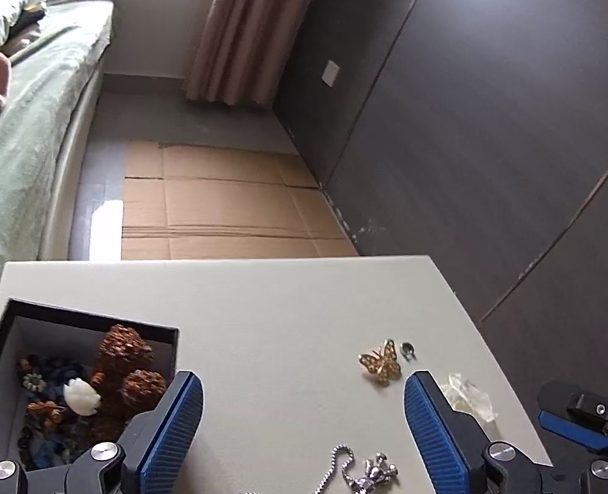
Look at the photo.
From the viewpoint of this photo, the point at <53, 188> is 54.6 centimeters away.
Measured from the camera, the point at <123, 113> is 131.1 centimeters away.
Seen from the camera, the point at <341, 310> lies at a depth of 32.2 centimeters.
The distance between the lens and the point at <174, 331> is 18.6 centimeters.
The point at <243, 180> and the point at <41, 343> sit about 109.1 centimeters from each other.
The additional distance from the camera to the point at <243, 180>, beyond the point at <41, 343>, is 105.4 centimeters.
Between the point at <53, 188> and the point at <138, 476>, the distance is 65.0 centimeters.
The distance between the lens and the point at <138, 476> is 6.2 centimeters.
